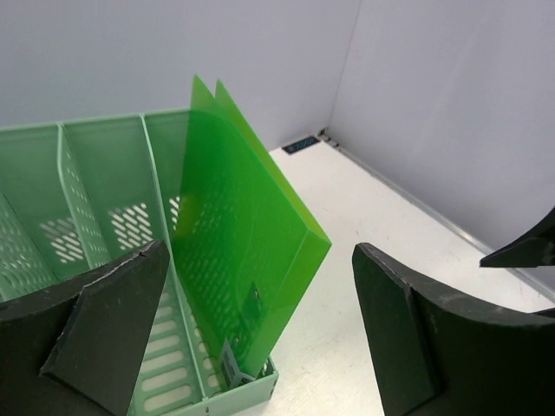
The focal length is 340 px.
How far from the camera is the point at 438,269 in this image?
612 mm

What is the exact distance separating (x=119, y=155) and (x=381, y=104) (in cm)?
60.1

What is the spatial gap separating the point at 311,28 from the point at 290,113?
182mm

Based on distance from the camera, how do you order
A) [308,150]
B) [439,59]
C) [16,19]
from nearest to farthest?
[16,19] → [439,59] → [308,150]

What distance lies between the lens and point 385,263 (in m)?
0.115

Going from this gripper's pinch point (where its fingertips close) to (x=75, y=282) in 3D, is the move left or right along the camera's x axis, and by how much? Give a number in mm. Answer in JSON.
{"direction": "left", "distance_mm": 51}

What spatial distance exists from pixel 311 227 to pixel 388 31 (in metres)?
0.633

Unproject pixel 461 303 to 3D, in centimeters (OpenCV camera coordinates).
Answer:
(4.5, 2.2, 7.9)

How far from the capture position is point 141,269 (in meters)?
0.125

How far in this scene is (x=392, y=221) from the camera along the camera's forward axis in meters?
0.686

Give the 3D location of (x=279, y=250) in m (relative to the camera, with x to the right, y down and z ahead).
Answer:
(0.007, 0.029, 0.260)

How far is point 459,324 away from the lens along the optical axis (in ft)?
0.214

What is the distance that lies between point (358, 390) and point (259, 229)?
1.025 feet

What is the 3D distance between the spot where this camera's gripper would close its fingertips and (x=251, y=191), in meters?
0.141

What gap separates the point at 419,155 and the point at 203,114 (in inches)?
22.14

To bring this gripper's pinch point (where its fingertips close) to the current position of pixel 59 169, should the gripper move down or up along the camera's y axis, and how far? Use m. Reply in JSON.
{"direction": "up", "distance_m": 0.055}

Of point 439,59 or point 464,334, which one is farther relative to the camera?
point 439,59

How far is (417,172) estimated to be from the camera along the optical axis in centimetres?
76.8

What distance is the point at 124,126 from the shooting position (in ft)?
1.171

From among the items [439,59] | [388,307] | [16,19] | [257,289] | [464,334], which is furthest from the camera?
[439,59]

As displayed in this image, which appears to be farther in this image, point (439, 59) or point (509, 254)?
point (439, 59)

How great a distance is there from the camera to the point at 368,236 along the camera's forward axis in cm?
65.0

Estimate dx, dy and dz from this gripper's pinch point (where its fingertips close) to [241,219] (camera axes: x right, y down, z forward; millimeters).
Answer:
(-21, -9, 159)

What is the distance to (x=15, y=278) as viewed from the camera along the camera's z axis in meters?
0.366

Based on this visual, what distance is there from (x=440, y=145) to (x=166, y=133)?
0.567 m

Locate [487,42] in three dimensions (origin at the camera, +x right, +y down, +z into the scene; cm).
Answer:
(36.6, -28.5, 56.9)

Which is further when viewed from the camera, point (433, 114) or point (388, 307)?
point (433, 114)
